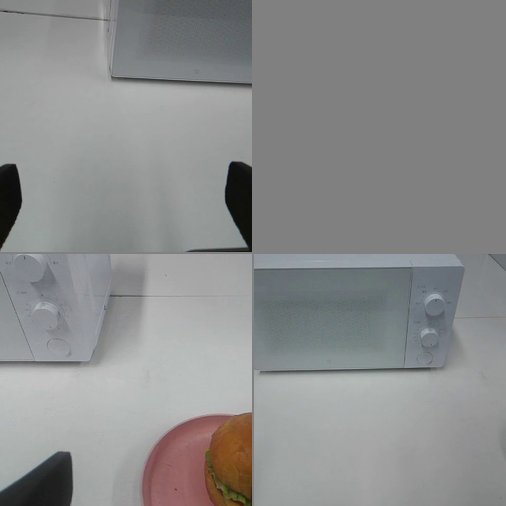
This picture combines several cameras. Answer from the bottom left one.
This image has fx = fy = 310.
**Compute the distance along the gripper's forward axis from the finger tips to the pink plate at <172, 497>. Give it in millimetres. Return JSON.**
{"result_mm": 200}

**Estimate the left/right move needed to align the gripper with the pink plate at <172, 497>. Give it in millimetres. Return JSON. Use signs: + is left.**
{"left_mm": -12}

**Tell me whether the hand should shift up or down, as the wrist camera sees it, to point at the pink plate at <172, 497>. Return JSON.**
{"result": "down"}

